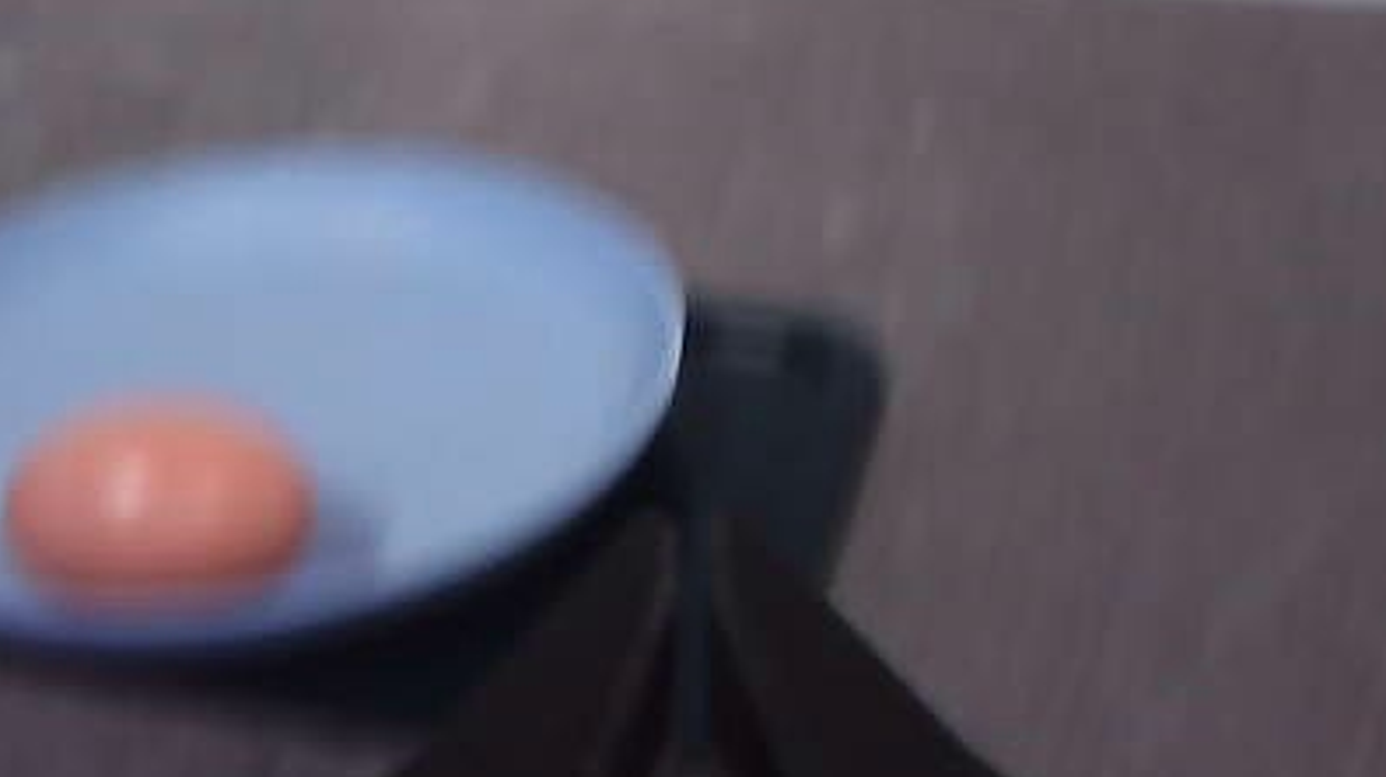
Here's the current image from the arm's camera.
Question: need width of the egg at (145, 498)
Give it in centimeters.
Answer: Somewhere near 3.9 centimeters.

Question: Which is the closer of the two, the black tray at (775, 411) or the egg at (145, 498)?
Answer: That would be the egg.

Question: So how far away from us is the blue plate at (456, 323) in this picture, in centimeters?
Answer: About 41.3 centimeters.

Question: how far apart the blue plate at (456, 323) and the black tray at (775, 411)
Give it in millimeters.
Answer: Around 87 millimeters.

